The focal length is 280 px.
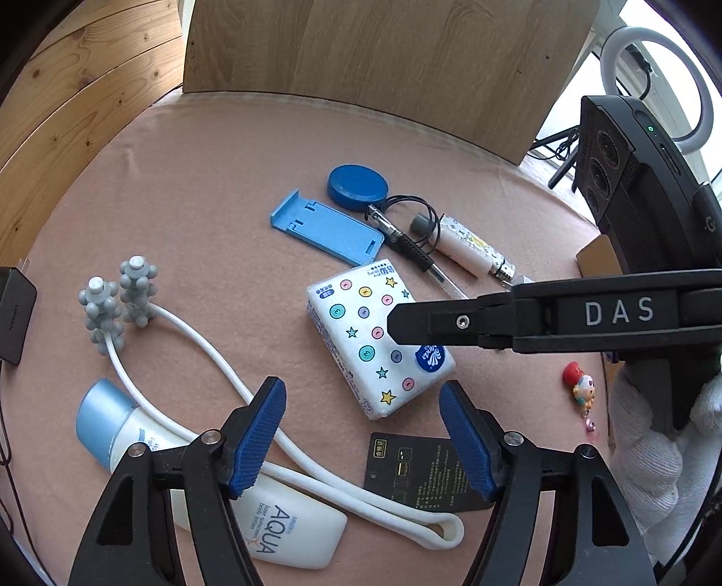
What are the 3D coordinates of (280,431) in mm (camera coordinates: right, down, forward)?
(-40, 60, 121)

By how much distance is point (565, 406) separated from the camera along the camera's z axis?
0.600 ft

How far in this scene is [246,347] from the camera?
14.2cm

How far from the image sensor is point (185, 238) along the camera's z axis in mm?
158

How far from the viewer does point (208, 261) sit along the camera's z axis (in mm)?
157

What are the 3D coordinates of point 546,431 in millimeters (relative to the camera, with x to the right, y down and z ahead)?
(144, 97, 168)

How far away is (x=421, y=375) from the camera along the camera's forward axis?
0.436ft

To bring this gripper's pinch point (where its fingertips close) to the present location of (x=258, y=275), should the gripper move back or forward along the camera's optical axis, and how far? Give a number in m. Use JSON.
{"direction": "forward", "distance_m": 0.032}

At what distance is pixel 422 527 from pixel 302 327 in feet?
0.427

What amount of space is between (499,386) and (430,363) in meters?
0.078

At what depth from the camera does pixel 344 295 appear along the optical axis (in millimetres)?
141

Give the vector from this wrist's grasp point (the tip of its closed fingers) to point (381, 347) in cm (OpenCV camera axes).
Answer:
(0.9, -1.5, 0.4)

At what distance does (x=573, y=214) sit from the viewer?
1.179ft

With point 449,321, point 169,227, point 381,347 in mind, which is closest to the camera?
point 449,321

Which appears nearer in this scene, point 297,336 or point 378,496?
point 378,496

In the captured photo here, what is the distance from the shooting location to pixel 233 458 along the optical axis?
2.56 inches

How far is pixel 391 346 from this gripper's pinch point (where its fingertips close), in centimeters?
2.2

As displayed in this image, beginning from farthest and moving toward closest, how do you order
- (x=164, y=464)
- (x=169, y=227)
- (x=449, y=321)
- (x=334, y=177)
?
(x=334, y=177) > (x=169, y=227) > (x=449, y=321) > (x=164, y=464)

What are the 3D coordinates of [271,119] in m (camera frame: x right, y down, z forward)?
(-0.101, -0.209, 0.245)

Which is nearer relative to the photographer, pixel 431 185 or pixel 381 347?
pixel 381 347

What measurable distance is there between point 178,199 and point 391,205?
0.175 metres

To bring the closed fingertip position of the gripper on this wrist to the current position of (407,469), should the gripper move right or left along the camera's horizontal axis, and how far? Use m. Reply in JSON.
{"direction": "right", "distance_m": 0.025}

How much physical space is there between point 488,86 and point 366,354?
40.2 cm

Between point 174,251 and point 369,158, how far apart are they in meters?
0.197

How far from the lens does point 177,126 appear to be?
209mm

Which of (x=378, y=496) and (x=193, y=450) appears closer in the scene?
(x=193, y=450)

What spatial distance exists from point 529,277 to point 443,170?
15.0cm
